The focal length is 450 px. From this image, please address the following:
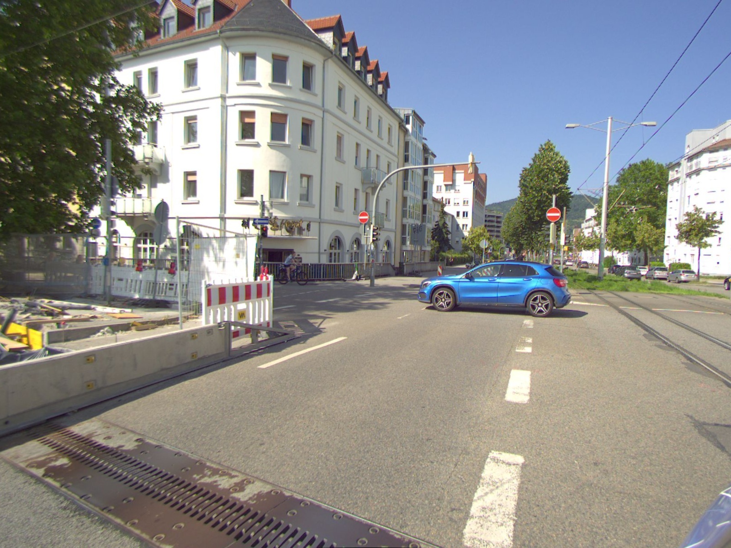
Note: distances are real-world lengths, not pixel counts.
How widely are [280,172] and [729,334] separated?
2391cm

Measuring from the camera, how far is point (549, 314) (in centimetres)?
1226

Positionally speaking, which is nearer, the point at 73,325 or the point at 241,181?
the point at 73,325

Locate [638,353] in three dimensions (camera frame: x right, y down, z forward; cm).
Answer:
(446, 125, 736)

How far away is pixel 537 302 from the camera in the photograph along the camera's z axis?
41.4 ft

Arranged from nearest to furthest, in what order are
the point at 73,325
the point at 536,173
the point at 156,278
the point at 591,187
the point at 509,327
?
the point at 73,325
the point at 509,327
the point at 156,278
the point at 536,173
the point at 591,187

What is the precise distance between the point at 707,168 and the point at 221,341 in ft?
248

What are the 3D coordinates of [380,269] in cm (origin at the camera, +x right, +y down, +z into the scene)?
(104, -28, 3207)

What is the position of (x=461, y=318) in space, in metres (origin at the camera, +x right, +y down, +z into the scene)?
(2.44, 1.08, 11.49)

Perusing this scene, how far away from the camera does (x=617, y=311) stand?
13.6 metres

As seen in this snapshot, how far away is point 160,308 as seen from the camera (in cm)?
1178

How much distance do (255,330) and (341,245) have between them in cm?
2652

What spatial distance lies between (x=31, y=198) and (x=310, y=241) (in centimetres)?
1583

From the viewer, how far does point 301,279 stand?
2494 centimetres

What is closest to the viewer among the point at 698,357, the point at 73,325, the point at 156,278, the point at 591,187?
the point at 698,357

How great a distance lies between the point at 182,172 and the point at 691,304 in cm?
2803

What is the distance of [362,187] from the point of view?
3631cm

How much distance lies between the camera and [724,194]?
59844 mm

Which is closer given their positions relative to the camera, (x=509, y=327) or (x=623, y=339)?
(x=623, y=339)

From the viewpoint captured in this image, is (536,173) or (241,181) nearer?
(241,181)

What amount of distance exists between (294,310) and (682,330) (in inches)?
372

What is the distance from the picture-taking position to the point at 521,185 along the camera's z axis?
33464 mm

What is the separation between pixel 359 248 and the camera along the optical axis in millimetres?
37160
